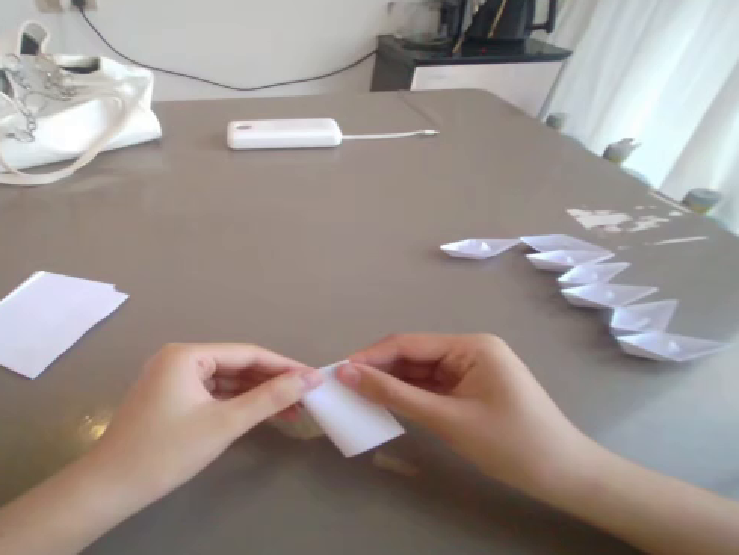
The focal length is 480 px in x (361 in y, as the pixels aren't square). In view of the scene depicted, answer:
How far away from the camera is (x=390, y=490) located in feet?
0.896

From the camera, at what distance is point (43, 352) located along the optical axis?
0.965 ft

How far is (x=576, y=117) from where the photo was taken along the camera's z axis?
5.070 ft

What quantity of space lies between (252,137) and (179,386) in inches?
19.21

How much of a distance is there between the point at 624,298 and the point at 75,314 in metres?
0.406

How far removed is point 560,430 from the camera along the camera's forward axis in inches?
9.65

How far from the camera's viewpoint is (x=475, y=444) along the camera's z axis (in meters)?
0.239

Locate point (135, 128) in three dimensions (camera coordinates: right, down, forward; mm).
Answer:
(-298, -257, 550)

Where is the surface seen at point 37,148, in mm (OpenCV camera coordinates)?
(-391, -203, 481)

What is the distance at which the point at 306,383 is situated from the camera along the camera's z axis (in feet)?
0.806

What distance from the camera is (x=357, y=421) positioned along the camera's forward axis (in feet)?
0.813

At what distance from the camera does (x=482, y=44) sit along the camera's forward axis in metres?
1.290

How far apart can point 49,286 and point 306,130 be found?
417 millimetres

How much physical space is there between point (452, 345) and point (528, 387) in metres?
0.038

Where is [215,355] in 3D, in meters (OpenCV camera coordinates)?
(-0.076, 0.052, 0.235)

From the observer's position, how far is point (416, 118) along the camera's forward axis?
28.17 inches
